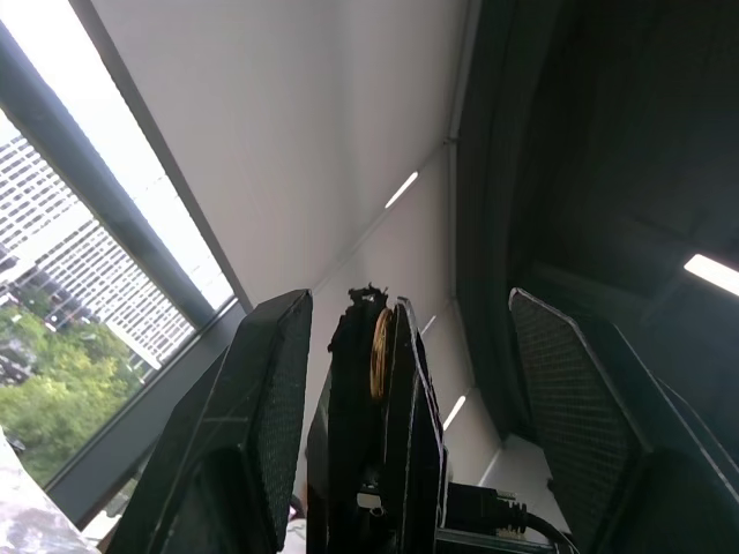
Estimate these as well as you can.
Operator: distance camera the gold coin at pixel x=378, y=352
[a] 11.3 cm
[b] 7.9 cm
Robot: a
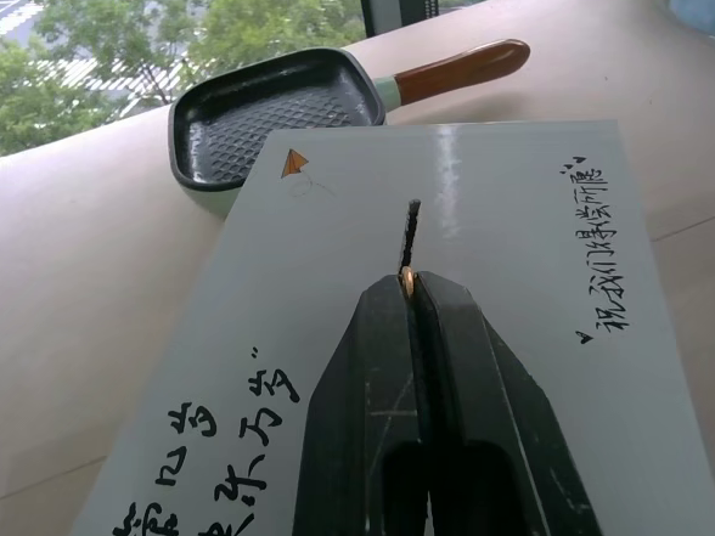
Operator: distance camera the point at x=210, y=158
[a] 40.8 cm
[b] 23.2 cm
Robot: a
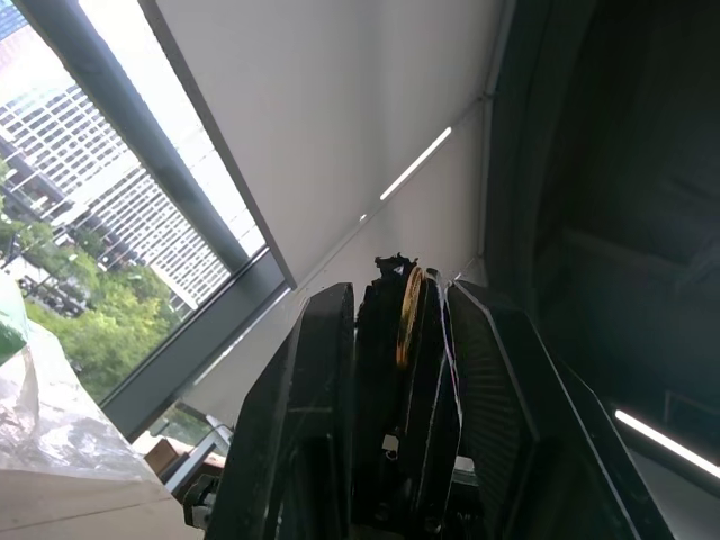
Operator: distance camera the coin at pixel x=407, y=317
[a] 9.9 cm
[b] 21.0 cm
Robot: a
